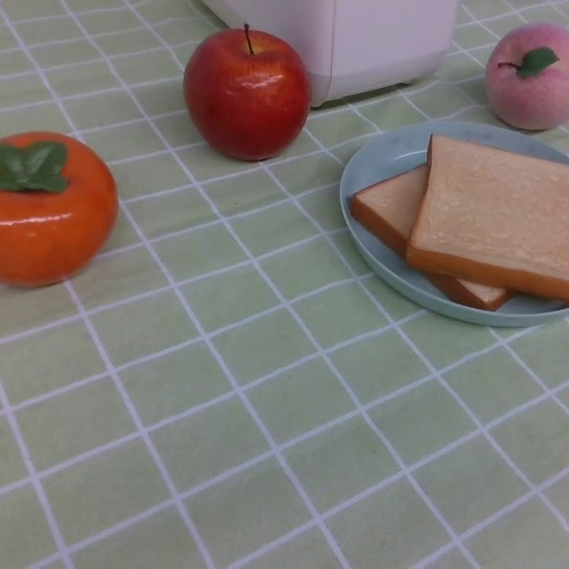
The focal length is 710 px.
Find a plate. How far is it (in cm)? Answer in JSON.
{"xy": [393, 152], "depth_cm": 49.3}
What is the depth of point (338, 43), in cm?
47.3
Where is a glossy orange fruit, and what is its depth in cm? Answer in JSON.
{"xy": [28, 192], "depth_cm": 34.3}
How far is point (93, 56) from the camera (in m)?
0.538
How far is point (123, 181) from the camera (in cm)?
44.3
